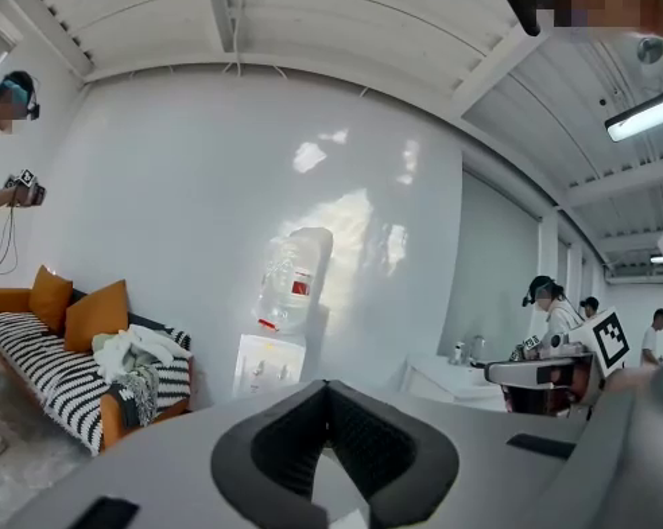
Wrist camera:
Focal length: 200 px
### Find the depth of the surface at 367,183. Round it.
about 1.3 m

### Distance between the surface at 454,288 and the surface at 367,183 please
Round it.
about 1.0 m

### camera to the surface at 380,205 distance pls
Round it.
about 1.3 m

### distance camera the surface at 245,136
Round it.
about 1.2 m

### Could you check if the surface at 372,214 is closer to the camera than 0.9 m?
nope

### How far from the camera would you say the surface at 441,167 is? Round it.
about 1.5 m

### Please report the distance between the lens and the surface at 454,288. Round it.
about 1.4 m

### Tell me how far it is between the surface at 380,205 and the surface at 372,214. Round it.
about 0.1 m

